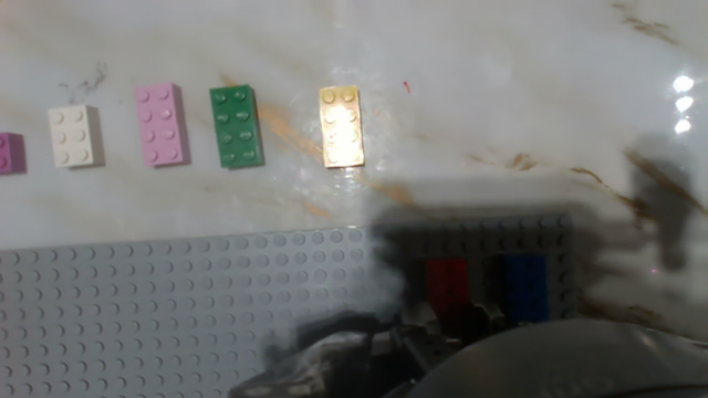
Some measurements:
**distance pixel (548, 149) and the red brick located at (447, 283)
Use inches. Leave out the unit.**
2.8

**Say the depth of the white brick located at (75, 135). Use inches. Leave out the unit.**
8.0

**depth from camera for the green brick located at (236, 125)
Use inches. Leave out the unit.**
8.0

**What's the distance to pixel (113, 291) from the camera position? Use inches. Leave out the unit.**
8.3

**Range to pixel (178, 243)? Use inches. Leave out the unit.**
8.3

